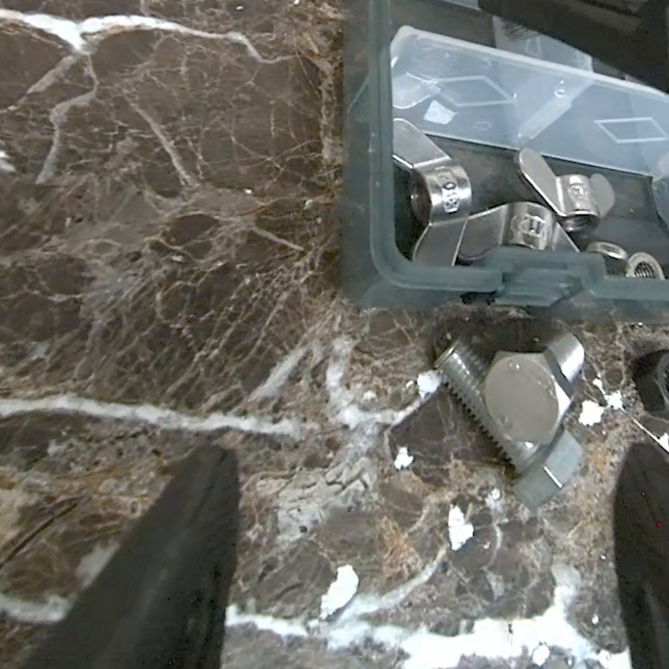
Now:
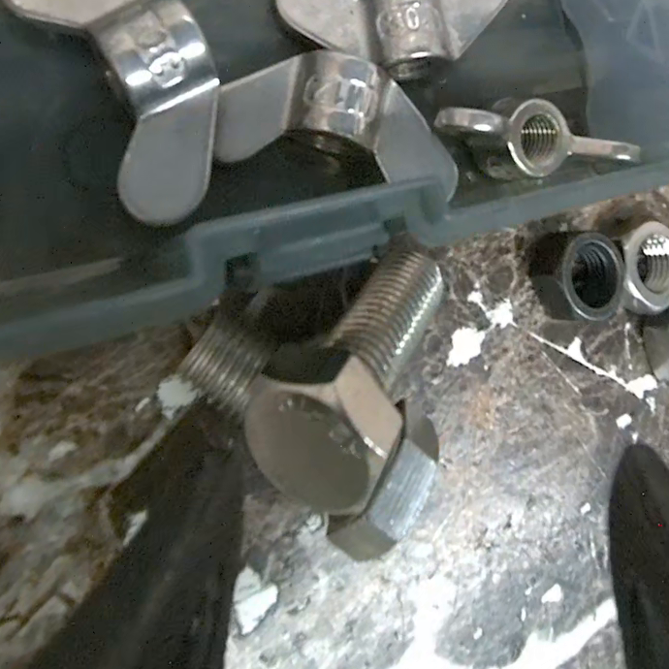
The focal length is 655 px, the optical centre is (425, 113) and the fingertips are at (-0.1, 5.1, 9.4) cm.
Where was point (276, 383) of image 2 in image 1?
[508, 354]
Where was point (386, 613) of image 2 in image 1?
[536, 575]
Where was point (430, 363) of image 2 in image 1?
[568, 416]
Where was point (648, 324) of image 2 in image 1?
out of view
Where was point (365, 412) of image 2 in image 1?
[557, 378]
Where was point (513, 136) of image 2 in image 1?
[631, 268]
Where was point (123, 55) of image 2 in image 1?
[434, 187]
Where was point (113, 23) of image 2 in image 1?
[431, 171]
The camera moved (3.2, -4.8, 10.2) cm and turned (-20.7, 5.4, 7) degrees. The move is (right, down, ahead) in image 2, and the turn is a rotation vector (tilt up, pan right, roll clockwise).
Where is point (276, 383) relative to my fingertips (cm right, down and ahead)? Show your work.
In image 1: (508, 354)
Lens distortion: small
Corrected for the turn = (508, 354) rotated by (20.7, -5.4, -7) degrees = (455, 100)
Parallax in y = 100 - 383 = -283 px
Pixels from centre = 100 - 113 = -13 px
Depth = (focal length * move down - pixels from centre * move ahead) / parallax = (655 * (-4.8) - (-13) * 10.2) / (-283) = (-3144 - (-132.6)) / (-283) = -3011.4 / (-283) = 10.6 cm
Right of the camera ≈ -2.4 cm
Down from the camera ≈ 4.1 cm
From the fingertips = (right, down, depth) - fingertips = (-2.4, 4.1, 10.6) - (-0.1, 5.1, 9.4) = (-2.3, -1.0, 1.2) cm
Between the fingers? no
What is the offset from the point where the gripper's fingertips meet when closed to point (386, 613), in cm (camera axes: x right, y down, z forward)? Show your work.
In image 1: (536, 575)
Lens distortion: small
Corrected for the turn = (536, 575) rotated by (20.7, -5.4, -7) degrees = (494, 269)
Parallax in y = 269 - 613 = -344 px
Pixels from centre = 269 - 113 = 156 px
Depth = (focal length * move down - pixels from centre * move ahead) / parallax = (655 * (-4.8) - 156 * 10.2) / (-344) = (-3144 - 1591.2) / (-344) = -4735.2 / (-344) = 13.8 cm
Right of the camera ≈ -0.8 cm
Down from the camera ≈ 9.9 cm
From the fingertips = (right, down, depth) - fingertips = (-0.8, 9.9, 13.8) - (-0.1, 5.1, 9.4) = (-0.7, 4.8, 4.4) cm
Between the fingers? no
